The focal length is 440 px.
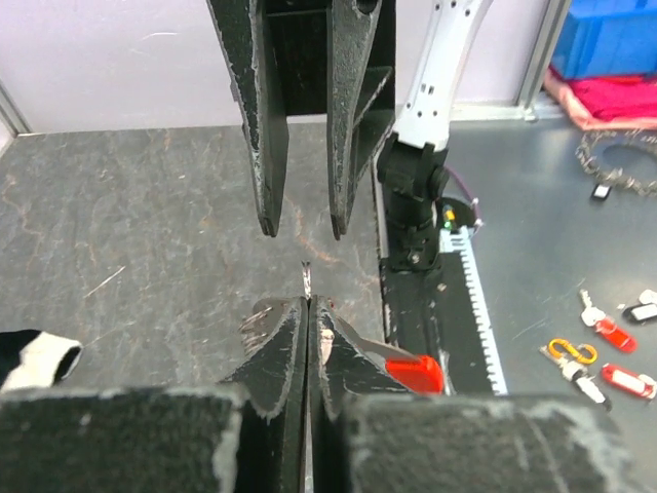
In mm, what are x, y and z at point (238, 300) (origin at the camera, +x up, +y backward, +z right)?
(-72, -593, -121)

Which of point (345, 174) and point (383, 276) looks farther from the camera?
point (383, 276)

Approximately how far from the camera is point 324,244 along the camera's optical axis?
0.650 metres

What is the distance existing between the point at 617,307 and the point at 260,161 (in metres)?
0.571

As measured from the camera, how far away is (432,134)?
527mm

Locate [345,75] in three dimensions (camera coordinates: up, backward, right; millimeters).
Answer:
(60, -156, 6)

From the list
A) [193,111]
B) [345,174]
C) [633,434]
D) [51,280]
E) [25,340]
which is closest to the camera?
[345,174]

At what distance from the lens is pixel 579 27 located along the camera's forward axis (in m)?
0.759

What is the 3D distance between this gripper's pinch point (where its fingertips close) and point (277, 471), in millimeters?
94

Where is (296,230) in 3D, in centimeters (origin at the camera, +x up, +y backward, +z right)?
(2.4, -67.0, -5.0)

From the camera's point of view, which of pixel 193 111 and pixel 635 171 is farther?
pixel 193 111

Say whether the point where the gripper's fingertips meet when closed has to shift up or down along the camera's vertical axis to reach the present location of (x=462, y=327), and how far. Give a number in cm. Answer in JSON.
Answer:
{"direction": "down", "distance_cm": 8.1}

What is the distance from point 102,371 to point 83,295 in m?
0.130

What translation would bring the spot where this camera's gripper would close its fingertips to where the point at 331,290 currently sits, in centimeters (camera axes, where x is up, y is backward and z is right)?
(-3.9, -44.6, 1.0)

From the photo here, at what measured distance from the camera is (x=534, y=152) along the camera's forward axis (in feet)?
2.522

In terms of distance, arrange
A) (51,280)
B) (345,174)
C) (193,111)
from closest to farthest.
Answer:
(345,174)
(51,280)
(193,111)

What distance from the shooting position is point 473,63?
2.654 ft

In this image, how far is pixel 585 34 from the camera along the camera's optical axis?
0.768 m

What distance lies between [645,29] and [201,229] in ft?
2.666

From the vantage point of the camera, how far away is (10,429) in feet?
0.102

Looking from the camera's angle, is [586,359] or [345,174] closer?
[345,174]

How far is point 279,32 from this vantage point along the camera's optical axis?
0.608ft

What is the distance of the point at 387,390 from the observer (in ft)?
0.243

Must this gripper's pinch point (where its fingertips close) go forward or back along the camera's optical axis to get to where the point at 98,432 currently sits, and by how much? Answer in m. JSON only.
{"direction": "back", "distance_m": 0.118}

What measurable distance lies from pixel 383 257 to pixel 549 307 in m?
0.222

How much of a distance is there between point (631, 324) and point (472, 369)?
0.211m

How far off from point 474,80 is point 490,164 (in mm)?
190
